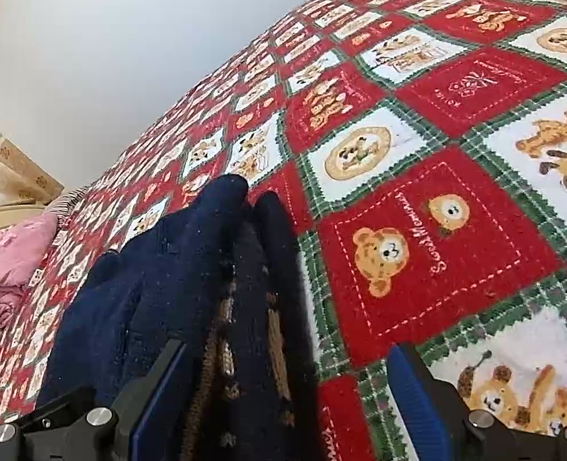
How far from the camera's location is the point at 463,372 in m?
0.10

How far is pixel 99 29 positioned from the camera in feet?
5.69

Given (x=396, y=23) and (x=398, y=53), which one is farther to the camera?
(x=396, y=23)

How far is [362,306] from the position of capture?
0.15 meters

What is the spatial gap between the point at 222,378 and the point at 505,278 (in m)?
0.12

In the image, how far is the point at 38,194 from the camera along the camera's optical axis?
1808 millimetres

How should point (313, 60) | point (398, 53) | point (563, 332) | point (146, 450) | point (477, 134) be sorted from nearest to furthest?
point (146, 450), point (563, 332), point (477, 134), point (398, 53), point (313, 60)

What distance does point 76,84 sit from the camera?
1.85m

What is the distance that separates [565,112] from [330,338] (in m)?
0.17

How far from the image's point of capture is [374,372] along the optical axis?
129 millimetres

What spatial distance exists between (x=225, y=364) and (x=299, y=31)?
0.78 m

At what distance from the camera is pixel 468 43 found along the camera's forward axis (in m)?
0.25

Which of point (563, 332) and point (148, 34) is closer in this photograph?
point (563, 332)

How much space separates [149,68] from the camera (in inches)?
75.92

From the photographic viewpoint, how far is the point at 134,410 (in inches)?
2.95

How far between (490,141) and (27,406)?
637 millimetres

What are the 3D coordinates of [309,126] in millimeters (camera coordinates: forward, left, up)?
(329, -25, 99)

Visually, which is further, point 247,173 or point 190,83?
point 190,83

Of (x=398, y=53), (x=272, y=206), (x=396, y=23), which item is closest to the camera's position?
(x=272, y=206)

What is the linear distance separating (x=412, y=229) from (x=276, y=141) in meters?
0.23

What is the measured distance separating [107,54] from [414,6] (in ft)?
6.78

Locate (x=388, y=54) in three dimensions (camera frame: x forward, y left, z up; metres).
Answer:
(0.332, -0.110, 0.189)

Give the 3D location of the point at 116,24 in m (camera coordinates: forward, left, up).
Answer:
(1.746, 1.030, 1.293)
